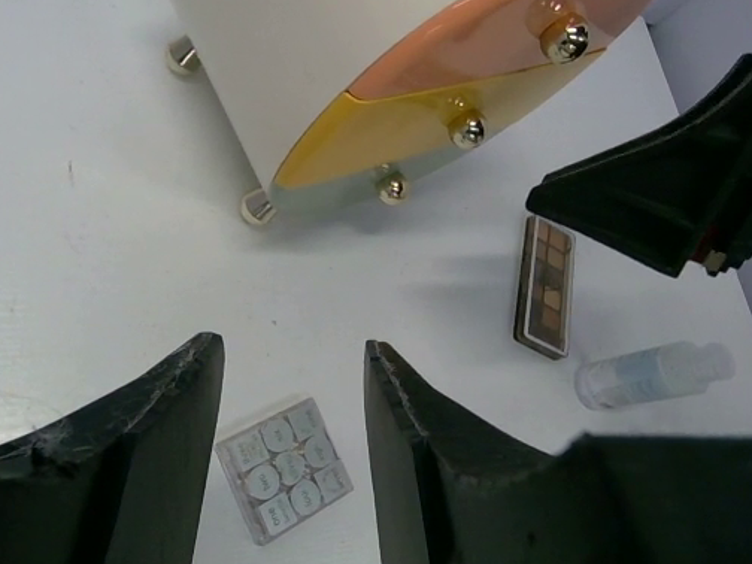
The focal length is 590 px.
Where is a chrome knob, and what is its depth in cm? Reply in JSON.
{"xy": [567, 39], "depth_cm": 26.6}
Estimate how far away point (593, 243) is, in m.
0.577
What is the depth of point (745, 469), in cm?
3.3
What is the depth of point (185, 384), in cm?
11.1
